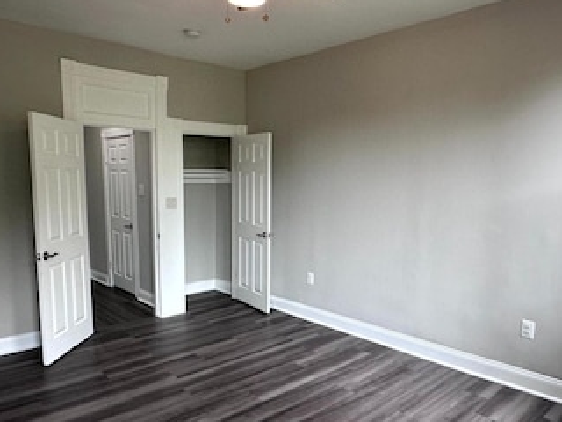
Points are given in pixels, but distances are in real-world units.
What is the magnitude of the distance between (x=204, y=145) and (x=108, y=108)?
158 centimetres

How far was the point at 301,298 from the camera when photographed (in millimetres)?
4914

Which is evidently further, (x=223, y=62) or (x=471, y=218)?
(x=223, y=62)

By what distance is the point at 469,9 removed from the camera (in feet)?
11.0

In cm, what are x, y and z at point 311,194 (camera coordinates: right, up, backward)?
(35, 16, -473)

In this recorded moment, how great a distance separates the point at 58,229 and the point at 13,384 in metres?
1.25

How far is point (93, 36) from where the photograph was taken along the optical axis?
4232 mm

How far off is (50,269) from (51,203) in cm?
55

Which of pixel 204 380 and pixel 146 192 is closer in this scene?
pixel 204 380

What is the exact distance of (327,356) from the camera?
3.79m

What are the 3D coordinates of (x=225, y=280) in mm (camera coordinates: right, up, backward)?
(-722, -952, -5882)

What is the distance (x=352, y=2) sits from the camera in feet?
10.8

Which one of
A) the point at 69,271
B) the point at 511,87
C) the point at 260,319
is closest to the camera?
the point at 511,87

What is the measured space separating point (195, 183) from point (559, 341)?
14.2 feet

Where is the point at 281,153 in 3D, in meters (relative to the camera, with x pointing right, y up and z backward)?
(0.03, 0.63, -5.03)

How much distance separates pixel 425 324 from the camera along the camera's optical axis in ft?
12.2

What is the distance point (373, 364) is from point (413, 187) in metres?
1.56

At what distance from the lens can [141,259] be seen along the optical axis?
548cm

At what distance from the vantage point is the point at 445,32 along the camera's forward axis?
3516 mm

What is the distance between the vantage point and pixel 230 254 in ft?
19.0

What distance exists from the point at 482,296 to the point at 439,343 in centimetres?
59

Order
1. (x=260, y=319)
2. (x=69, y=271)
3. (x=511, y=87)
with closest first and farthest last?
(x=511, y=87)
(x=69, y=271)
(x=260, y=319)

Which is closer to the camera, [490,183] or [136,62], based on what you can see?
[490,183]
